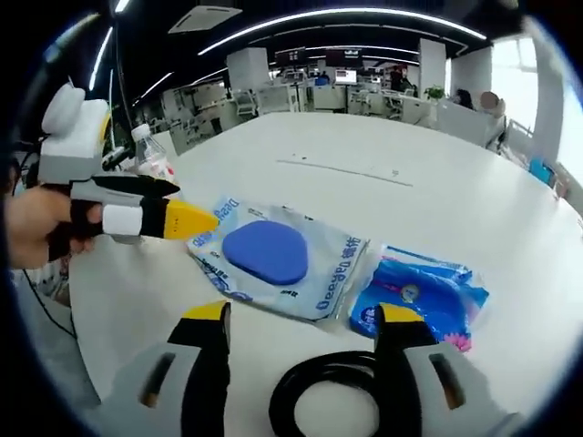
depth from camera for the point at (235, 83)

It's roughly 386.4 centimeters from the lens.

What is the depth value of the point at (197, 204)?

Estimated at 32.1 centimeters.

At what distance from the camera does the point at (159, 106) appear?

334.7 centimeters, roughly.

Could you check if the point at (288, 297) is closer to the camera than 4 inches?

no

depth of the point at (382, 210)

Depth: 26.1 centimeters.

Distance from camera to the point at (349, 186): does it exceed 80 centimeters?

no

